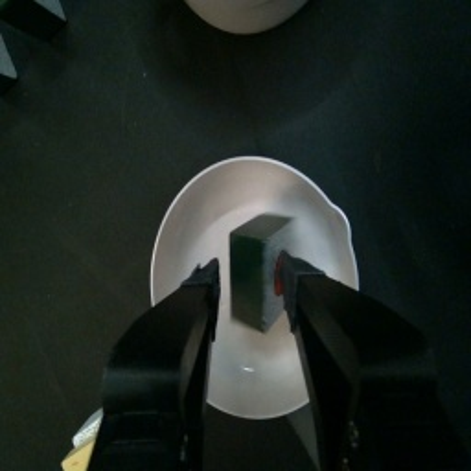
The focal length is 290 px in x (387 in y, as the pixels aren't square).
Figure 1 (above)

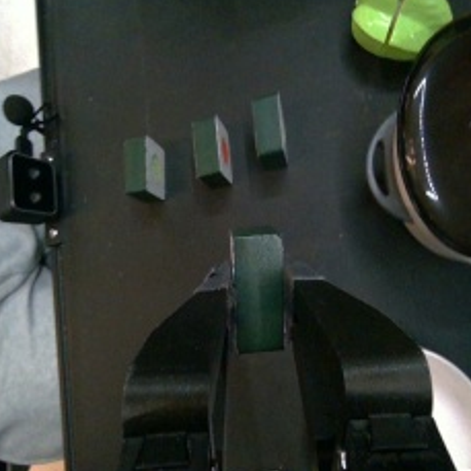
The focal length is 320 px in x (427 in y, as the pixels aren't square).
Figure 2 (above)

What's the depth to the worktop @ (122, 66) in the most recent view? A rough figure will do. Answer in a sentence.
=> The worktop @ (122, 66) in the most recent view appears at a camera distance of 0.35 m.
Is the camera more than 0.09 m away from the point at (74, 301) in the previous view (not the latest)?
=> yep
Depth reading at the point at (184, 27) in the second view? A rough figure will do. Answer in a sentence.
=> The scene depth at the point at (184, 27) in the second view is 0.33 m.
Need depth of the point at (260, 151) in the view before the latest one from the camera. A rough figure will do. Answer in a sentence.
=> The depth of the point at (260, 151) in the view before the latest one is 0.18 m.
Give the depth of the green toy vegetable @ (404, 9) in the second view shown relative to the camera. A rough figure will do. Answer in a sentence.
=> The range from the camera to the green toy vegetable @ (404, 9) in the second view shown is 0.25 m.
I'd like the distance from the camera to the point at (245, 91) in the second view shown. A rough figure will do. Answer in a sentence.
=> The camera sees the point at (245, 91) in the second view shown at a depth of 0.31 m.
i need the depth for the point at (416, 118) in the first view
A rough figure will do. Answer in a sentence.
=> The point at (416, 118) in the first view sits 0.17 m from the camera.
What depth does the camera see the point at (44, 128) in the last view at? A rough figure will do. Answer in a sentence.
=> By my estimate, the point at (44, 128) in the last view is 0.36 m from the camera.
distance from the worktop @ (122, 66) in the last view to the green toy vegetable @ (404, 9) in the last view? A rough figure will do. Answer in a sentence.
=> The distance separating the worktop @ (122, 66) in the last view and the green toy vegetable @ (404, 9) in the last view is roughly 0.27 m.
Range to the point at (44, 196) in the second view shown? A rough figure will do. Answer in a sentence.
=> The camera sees the point at (44, 196) in the second view shown at a depth of 0.32 m.
